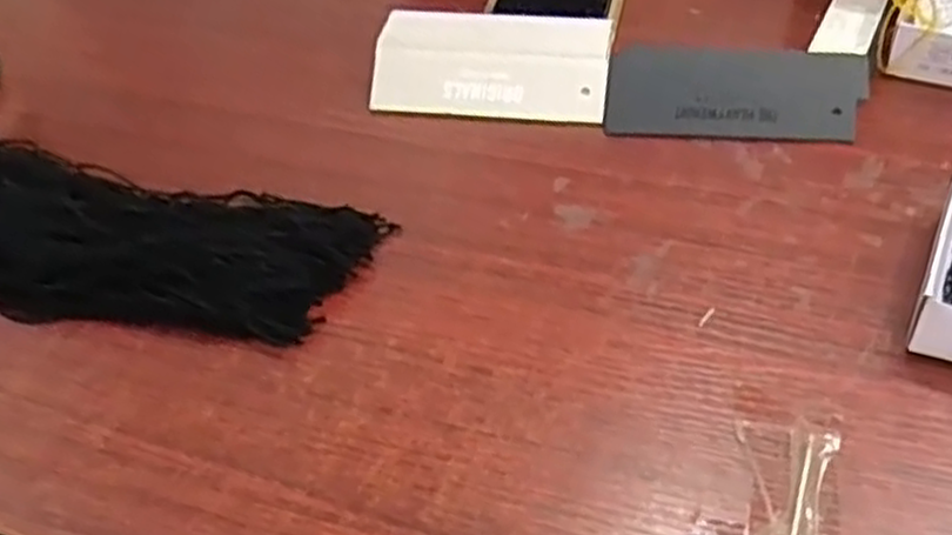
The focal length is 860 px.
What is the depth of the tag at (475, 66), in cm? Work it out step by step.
Edges: (373, 60), (607, 72)
Actual size ≈ 12.7 cm
Size in the image = √((607 − 373)² + (72 − 60)²) = 234 px
Distance from the camera = focal length × actual size / size in the image = 860 × 12.7 / 234 = 46.7 cm
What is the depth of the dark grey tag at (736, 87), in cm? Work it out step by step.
Edges: (607, 89), (861, 98)
Actual size ≈ 13.3 cm
Size in the image = √((861 − 607)² + (98 − 89)²) = 254 px
Distance from the camera = focal length × actual size / size in the image = 860 × 13.3 / 254 = 45.0 cm
